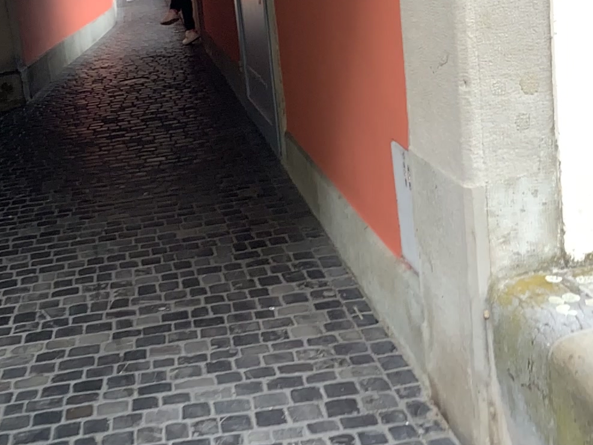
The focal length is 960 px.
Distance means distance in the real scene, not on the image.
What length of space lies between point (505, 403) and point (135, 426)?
113cm

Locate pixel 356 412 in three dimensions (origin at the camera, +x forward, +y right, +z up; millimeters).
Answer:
(2860, 173, -550)

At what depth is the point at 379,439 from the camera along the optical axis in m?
2.73

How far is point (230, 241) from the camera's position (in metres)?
4.26

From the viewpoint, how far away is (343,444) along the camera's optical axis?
2.72 meters

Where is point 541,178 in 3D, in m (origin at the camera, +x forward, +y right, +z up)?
(2.38, 0.59, 0.11)

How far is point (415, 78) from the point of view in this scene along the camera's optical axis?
247 centimetres

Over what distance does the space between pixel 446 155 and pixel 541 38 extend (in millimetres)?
370

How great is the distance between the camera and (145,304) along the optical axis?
368cm

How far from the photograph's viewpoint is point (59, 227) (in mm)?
4593

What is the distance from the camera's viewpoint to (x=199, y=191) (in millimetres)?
4938

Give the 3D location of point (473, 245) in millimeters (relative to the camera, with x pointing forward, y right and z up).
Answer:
(2399, 432, -55)

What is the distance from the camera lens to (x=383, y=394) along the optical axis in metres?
2.94

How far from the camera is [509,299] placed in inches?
89.7

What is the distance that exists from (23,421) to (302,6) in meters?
2.17
